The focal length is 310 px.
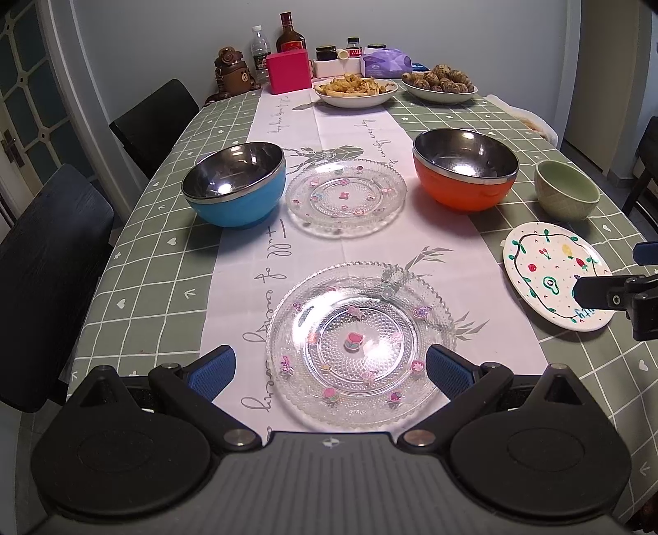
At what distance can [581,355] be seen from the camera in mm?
205

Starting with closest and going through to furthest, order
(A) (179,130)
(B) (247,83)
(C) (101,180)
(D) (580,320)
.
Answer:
(D) (580,320)
(A) (179,130)
(B) (247,83)
(C) (101,180)

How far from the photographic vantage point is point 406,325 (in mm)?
256

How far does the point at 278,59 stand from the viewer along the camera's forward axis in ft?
2.320

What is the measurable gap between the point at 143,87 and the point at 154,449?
1.291 metres

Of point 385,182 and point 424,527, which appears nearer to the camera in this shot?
point 424,527

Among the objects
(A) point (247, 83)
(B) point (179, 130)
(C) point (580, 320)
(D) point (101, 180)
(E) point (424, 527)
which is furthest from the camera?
(D) point (101, 180)

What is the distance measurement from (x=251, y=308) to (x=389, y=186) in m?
0.240

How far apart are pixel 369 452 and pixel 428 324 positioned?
0.213 meters

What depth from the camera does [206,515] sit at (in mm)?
36

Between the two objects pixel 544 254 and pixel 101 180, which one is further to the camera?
pixel 101 180

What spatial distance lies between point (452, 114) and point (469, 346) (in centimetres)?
55.5

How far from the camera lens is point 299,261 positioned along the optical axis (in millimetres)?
322

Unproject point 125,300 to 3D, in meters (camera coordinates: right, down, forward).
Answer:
(-0.248, 0.032, 0.312)

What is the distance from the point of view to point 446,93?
1.844ft

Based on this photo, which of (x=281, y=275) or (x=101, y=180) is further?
(x=101, y=180)

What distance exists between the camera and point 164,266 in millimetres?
343

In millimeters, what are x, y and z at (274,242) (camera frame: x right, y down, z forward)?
(-63, -37, 347)

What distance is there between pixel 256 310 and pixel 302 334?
54 millimetres

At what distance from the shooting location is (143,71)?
0.804 meters

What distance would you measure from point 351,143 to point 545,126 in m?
0.954

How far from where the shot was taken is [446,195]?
312 mm

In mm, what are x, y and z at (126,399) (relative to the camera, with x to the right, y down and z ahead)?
(-56, 35, 66)
